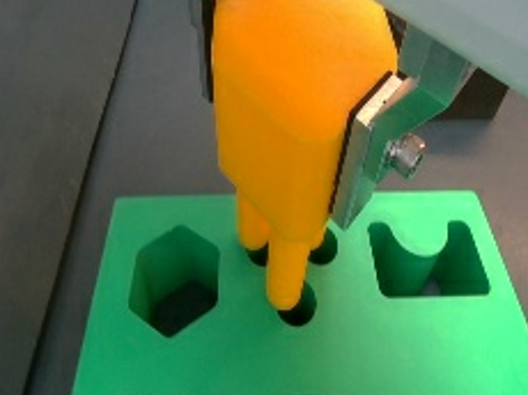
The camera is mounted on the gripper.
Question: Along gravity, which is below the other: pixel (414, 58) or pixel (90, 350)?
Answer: pixel (90, 350)

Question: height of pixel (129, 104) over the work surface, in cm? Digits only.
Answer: 0.0

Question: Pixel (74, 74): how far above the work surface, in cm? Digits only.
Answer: 3.2

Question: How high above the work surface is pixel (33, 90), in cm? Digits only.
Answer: 5.3

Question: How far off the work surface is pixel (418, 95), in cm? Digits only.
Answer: 16.2

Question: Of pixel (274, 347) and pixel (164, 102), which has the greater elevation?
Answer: pixel (274, 347)

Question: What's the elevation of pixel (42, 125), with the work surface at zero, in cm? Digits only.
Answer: 4.0

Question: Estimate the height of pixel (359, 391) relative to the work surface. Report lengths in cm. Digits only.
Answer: 5.0

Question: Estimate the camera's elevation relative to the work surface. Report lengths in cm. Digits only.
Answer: 22.0

